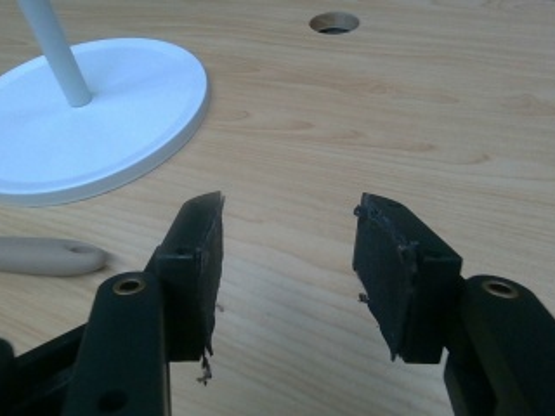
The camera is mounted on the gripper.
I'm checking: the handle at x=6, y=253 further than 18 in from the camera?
No.
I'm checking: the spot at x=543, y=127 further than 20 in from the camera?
No.
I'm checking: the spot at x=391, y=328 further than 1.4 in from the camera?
Yes.
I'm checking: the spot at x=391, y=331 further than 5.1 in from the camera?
No.
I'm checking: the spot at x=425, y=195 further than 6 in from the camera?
Yes.
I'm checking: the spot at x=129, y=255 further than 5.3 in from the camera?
Yes.
